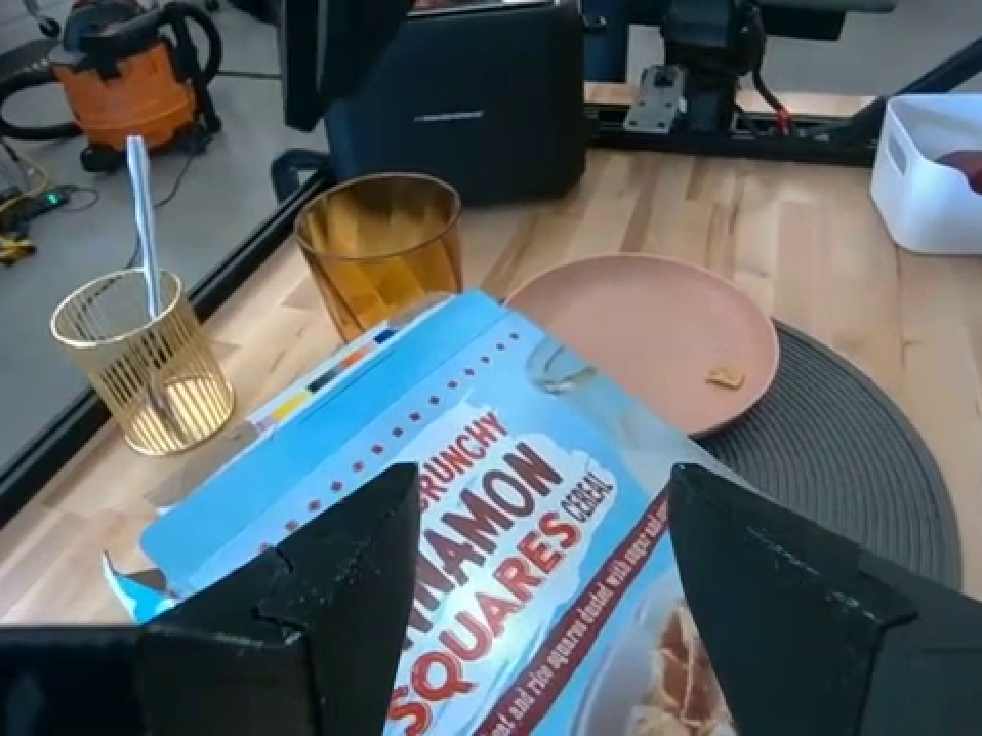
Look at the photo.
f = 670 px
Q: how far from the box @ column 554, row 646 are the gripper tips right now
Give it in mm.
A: From the fingertips, the distance to the box @ column 554, row 646 comes to 137 mm.
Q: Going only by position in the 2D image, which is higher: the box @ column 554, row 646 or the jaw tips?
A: The jaw tips are higher in the 2D image.
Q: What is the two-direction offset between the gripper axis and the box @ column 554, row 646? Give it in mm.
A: Aligning the claw with the box @ column 554, row 646 in the gripper's own frame takes 13 mm to the right and 108 mm down.
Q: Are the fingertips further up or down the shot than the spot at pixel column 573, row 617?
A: In the shot, the fingertips appear further up.
